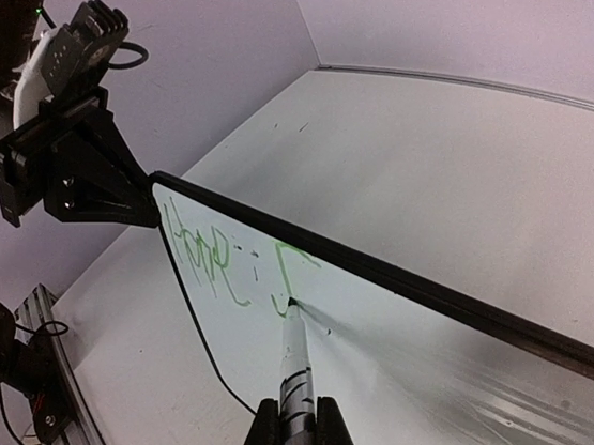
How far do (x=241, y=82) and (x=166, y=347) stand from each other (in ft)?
1.664

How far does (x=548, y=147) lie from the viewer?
0.381m

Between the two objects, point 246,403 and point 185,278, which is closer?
point 185,278

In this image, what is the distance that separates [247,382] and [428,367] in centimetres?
18.4

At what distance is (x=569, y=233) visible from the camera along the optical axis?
30.0 cm

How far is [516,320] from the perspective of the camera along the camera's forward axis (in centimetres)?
7.8

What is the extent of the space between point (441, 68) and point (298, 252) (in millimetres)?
603

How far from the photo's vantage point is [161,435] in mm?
312

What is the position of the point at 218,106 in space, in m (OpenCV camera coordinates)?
(-0.147, -0.219, 0.662)

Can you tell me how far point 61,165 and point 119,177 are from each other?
0.037m

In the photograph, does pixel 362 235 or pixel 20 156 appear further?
pixel 362 235

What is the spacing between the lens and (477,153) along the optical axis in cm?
41.8

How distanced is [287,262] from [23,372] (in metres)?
0.442

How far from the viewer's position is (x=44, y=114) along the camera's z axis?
0.613 ft

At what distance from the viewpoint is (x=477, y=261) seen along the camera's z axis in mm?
324

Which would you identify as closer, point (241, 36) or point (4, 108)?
point (4, 108)

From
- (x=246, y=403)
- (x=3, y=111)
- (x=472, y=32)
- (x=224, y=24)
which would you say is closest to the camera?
(x=3, y=111)

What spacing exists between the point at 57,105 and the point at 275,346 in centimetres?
19.5

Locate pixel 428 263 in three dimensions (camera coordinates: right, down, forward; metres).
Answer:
(0.129, 0.040, 0.345)

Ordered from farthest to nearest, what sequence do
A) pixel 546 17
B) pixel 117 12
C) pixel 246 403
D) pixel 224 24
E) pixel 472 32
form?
pixel 224 24 > pixel 472 32 > pixel 546 17 > pixel 246 403 > pixel 117 12

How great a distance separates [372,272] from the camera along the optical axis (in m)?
0.100

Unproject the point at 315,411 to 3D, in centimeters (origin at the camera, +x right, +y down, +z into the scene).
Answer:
(0.4, 4.7, 8.4)

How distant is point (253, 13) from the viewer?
2.095 ft
